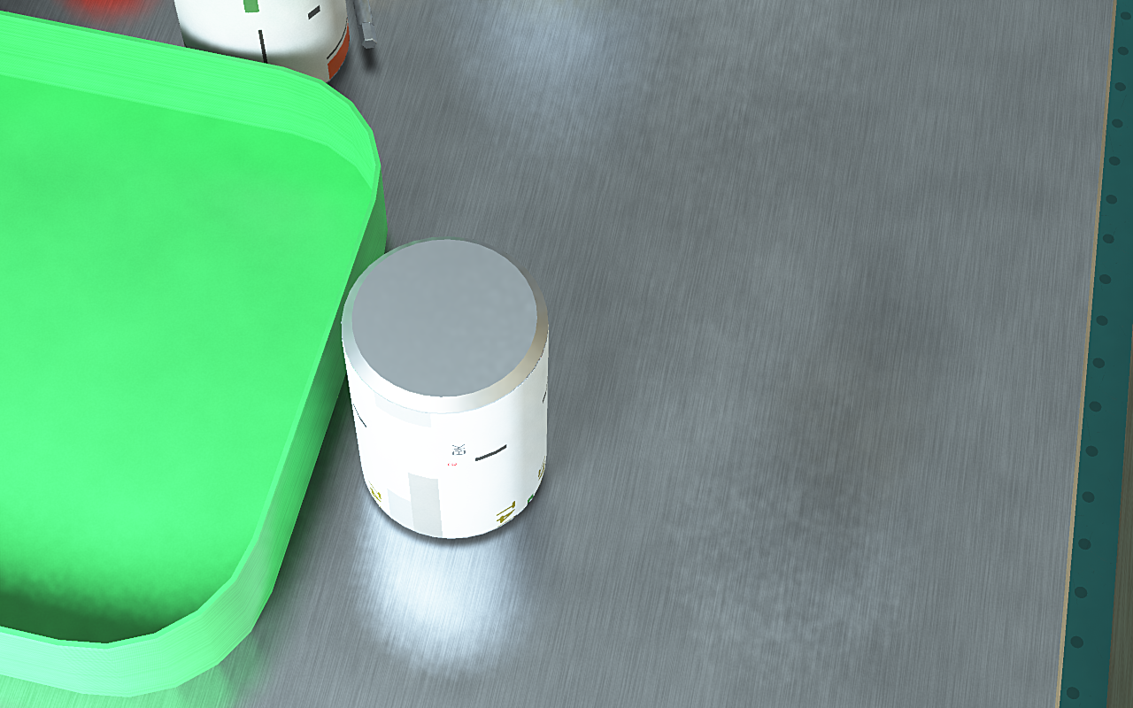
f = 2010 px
Who is nearer to the camera, the point at 417,257 or the point at 348,207? Use a full sentence. Comparing how far the point at 417,257 and the point at 348,207 are from the camera, the nearer is the point at 417,257.
Say how far the point at 348,207 is from the can at pixel 449,384. (Unit: centimetres) Use a full sentence. The can at pixel 449,384 lies at a distance from the point at 348,207 of about 19.0 cm.
If I'm looking through this camera, how far away is the can at pixel 449,384, in centimetres? Use a full sentence. From the lens, the can at pixel 449,384 is about 70.1 cm away.
The point at 307,140 is how far from the camera, in centimetres? Use a full sentence. Along the camera's viewing axis, the point at 307,140 is 88.6 cm out.
Find the depth of the point at 4,59. (Unit: centimetres) Use a full sentence. The z-distance from the camera to the point at 4,59 is 89.1 cm.
